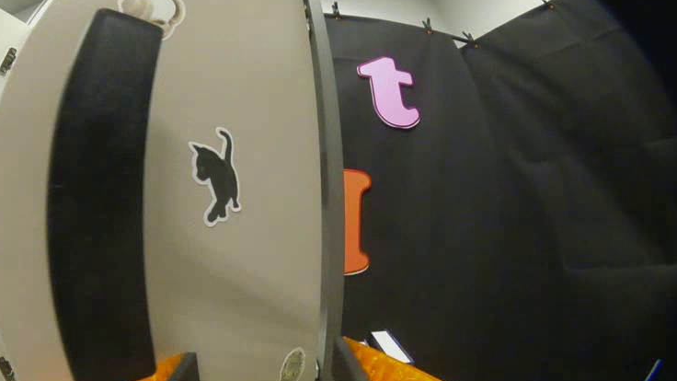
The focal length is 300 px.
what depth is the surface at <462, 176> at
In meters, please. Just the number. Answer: 0.871
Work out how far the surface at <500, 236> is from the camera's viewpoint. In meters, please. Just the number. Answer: 0.864
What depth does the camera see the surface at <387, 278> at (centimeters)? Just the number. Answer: 74.8
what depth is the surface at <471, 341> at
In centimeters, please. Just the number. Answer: 78.8
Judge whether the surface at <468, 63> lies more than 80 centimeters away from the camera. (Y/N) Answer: Y
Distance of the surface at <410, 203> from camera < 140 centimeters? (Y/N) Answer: Y
